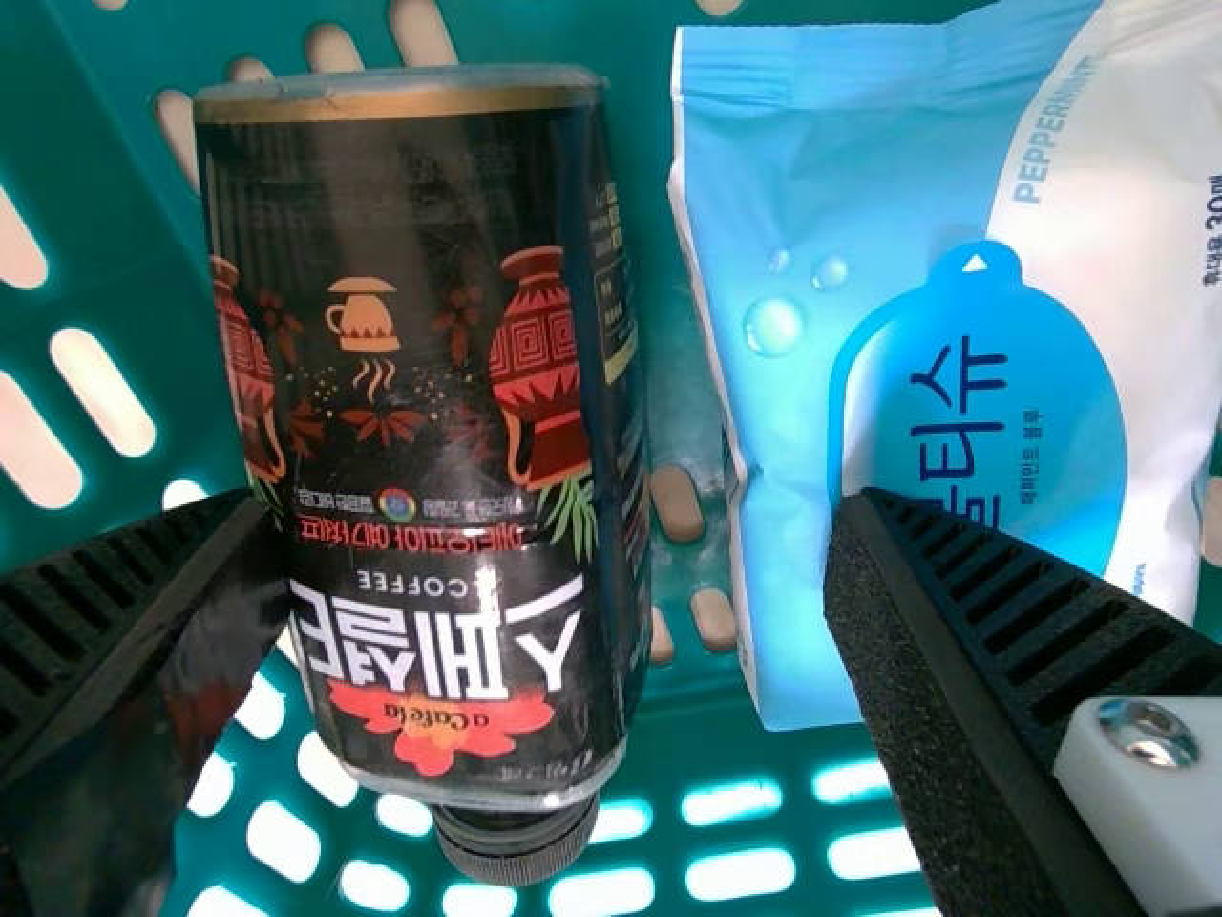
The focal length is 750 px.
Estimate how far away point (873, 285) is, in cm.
10.5
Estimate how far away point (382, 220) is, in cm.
9.2
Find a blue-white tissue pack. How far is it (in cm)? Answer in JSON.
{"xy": [915, 363], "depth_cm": 10.9}
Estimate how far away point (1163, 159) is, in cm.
10.0
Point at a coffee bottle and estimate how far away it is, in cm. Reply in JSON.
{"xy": [436, 440], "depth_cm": 10.2}
